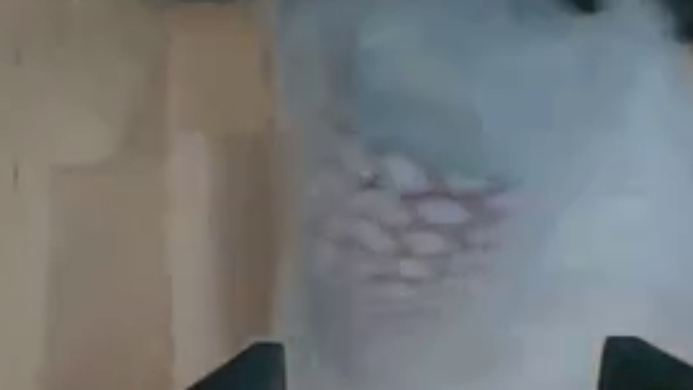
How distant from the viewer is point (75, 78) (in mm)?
360

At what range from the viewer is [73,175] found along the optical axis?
0.330 m

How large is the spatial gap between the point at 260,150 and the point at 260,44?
64mm

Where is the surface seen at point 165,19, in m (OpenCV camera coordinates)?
(-0.084, -0.082, 0.392)

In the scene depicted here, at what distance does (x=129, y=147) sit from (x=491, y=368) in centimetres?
17.0

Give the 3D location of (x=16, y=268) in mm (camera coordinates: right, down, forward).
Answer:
(-119, 27, 301)

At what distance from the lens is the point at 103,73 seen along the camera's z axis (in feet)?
1.198

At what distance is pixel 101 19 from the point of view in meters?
0.383

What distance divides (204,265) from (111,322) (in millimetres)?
41

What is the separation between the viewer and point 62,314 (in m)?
0.294

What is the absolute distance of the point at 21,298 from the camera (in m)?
0.294

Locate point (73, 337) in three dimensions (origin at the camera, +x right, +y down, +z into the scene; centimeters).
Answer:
(-9.5, 5.0, 29.0)

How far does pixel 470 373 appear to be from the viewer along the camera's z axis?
285mm

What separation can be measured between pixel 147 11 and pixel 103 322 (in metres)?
0.162

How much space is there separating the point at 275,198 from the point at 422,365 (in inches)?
3.96

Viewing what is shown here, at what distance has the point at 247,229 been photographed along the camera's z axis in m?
0.333

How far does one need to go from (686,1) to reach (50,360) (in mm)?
381

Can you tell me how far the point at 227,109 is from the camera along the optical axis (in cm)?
36.7
